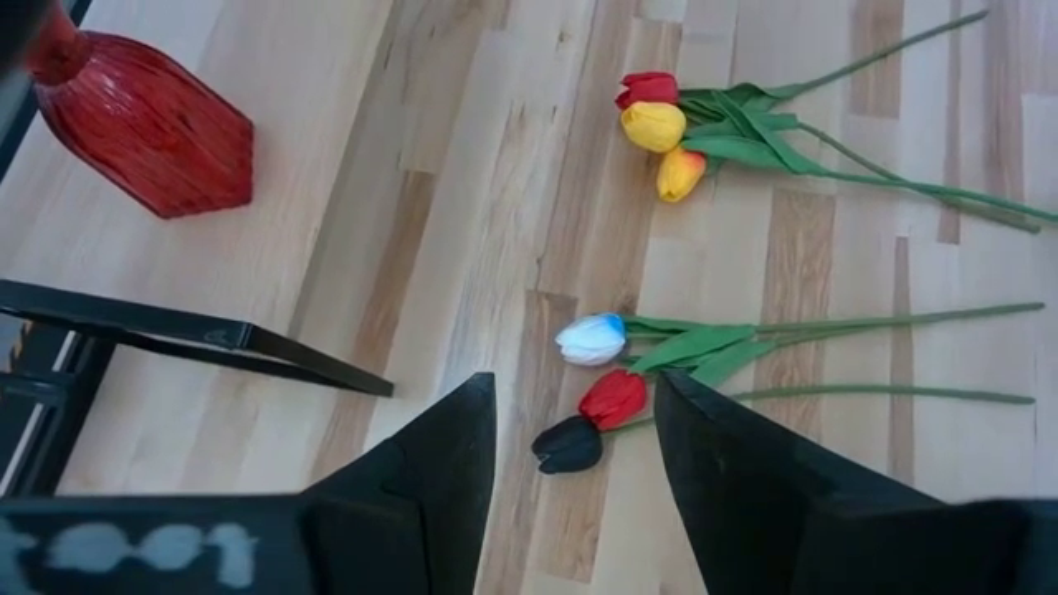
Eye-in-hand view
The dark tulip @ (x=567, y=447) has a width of 4.3 cm.
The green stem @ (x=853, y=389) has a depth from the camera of 36.6 cm.
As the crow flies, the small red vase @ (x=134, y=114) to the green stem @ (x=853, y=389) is 44.0 cm.
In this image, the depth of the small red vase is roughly 22.8 cm.
